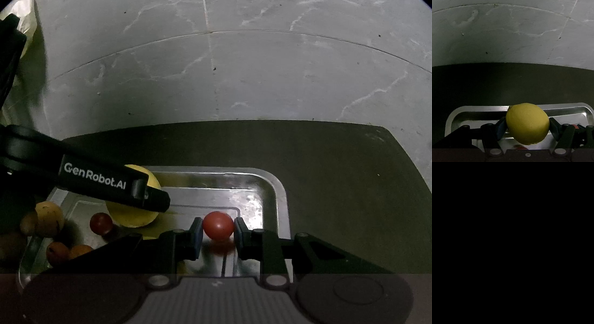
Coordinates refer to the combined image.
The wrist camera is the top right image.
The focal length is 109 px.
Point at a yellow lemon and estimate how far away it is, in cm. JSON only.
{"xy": [527, 123], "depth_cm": 12.0}
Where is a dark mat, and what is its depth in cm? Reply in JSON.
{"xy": [512, 86], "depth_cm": 23.1}
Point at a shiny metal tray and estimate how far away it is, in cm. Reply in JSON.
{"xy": [590, 114], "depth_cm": 22.6}
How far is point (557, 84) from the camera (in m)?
0.27
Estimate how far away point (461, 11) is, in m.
0.13
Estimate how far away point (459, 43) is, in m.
0.18
